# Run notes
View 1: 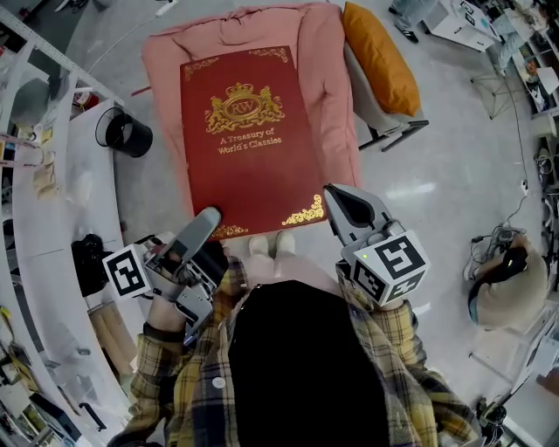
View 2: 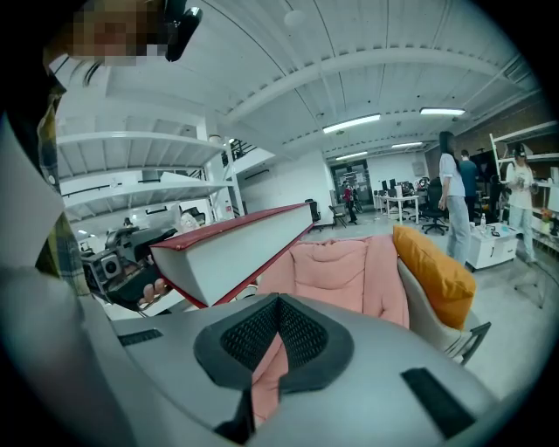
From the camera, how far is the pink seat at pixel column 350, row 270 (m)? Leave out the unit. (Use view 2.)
0.54
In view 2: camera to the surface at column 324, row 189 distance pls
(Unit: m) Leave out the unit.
4.46
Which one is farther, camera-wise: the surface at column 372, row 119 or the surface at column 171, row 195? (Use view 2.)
surface at column 372, row 119
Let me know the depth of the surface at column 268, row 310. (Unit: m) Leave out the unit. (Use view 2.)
0.09
